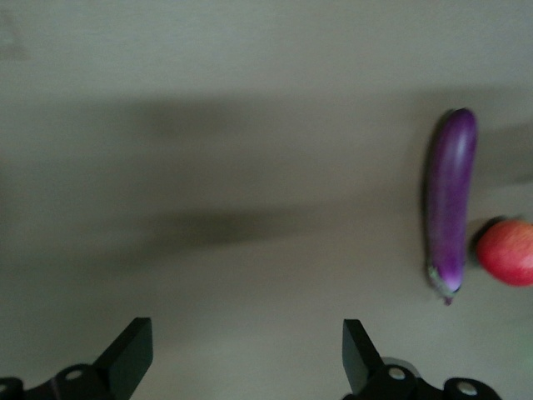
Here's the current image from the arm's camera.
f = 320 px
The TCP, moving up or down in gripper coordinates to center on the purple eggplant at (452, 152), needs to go 99 mm up.
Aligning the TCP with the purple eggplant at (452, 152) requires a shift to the right.
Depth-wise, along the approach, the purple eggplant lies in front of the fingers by 156 mm.
